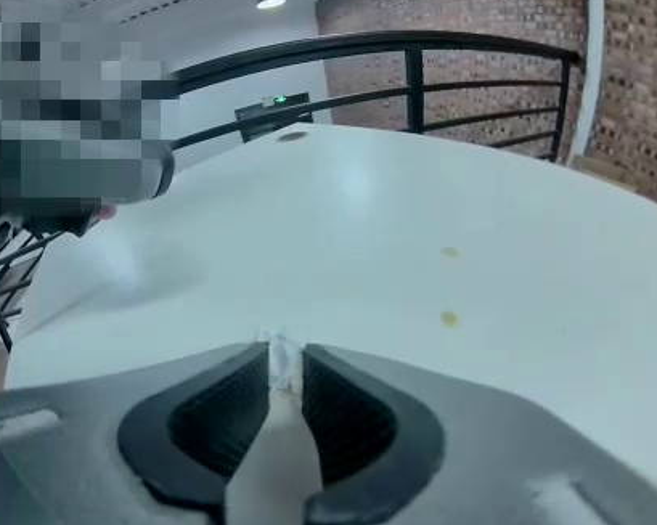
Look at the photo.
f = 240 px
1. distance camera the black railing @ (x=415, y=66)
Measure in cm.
Around 75.9cm.
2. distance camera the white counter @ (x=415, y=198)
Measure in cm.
Around 22.4cm.
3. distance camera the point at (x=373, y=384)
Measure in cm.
Around 7.7cm.
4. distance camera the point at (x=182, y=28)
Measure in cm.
Around 264.0cm.
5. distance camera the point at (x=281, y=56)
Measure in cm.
Around 56.6cm.
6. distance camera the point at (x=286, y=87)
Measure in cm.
Around 433.6cm.
